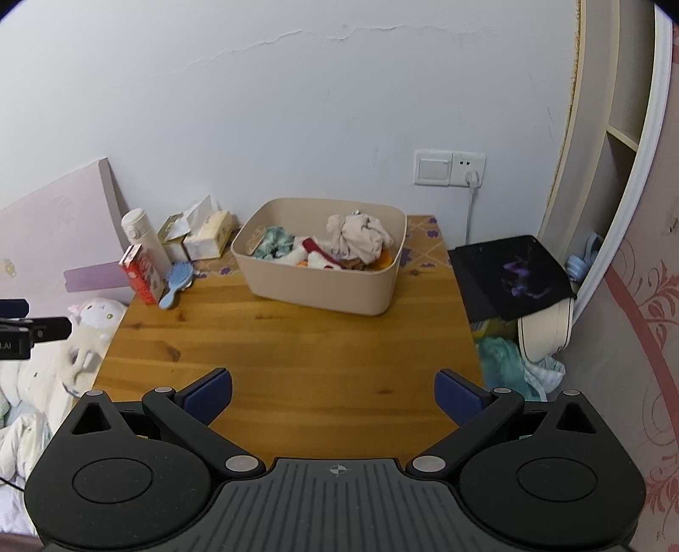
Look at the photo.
* **proximity winner the surface at (394, 217) vs the surface at (173, 188):** the surface at (394, 217)
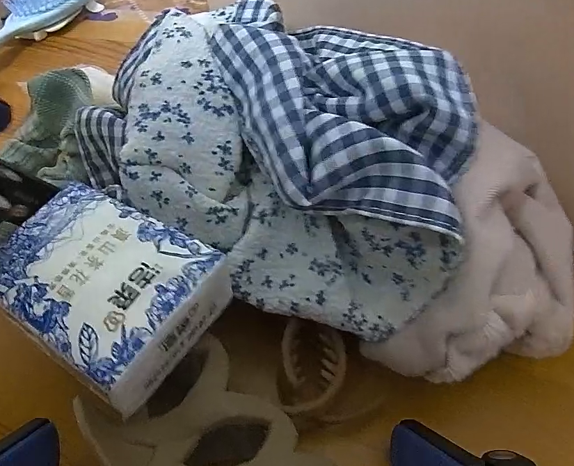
* **proximity winner the surface at (45, 39) vs the surface at (327, 138):** the surface at (327, 138)
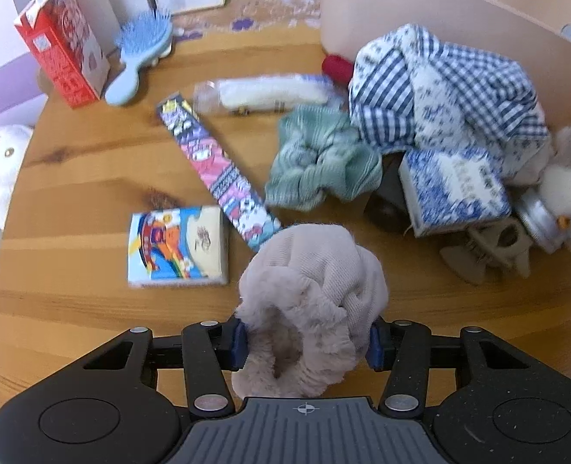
* **proximity winner the surface at (470, 309) vs the surface at (244, 329):** the surface at (244, 329)
